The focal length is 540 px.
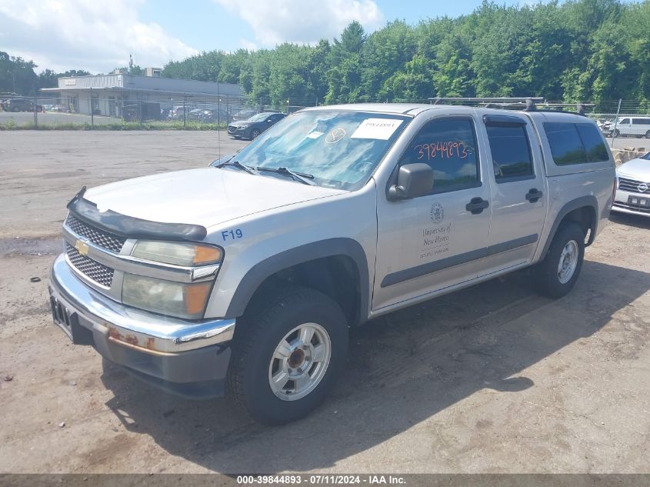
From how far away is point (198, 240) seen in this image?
9.08ft

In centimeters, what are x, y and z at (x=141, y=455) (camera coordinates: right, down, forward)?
(-101, 117, 297)

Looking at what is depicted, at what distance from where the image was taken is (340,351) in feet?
11.4

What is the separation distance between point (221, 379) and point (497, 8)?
64839mm

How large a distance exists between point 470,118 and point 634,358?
2.41 meters

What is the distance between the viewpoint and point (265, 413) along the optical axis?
3137 millimetres

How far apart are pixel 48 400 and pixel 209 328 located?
4.79ft

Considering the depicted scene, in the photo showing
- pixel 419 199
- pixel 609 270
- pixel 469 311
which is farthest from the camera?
pixel 609 270

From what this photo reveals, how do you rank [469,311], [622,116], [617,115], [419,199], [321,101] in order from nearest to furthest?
1. [419,199]
2. [469,311]
3. [617,115]
4. [622,116]
5. [321,101]

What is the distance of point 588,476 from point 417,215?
6.20ft

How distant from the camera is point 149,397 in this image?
140 inches

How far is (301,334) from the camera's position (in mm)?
3266

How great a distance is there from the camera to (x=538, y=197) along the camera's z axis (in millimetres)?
4969

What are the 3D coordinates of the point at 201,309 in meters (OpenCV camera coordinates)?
(-0.64, 0.35, 2.80)

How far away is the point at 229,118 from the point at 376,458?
42604mm

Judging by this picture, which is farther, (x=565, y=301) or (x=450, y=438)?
(x=565, y=301)

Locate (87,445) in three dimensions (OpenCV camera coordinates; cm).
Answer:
(-134, 114, 303)

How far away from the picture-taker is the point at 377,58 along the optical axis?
56156 millimetres

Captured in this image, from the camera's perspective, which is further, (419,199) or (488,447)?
(419,199)

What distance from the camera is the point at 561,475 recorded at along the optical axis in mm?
2977

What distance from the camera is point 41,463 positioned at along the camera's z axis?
286 centimetres

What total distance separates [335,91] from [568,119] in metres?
54.4

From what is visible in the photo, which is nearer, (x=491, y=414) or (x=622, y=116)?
(x=491, y=414)
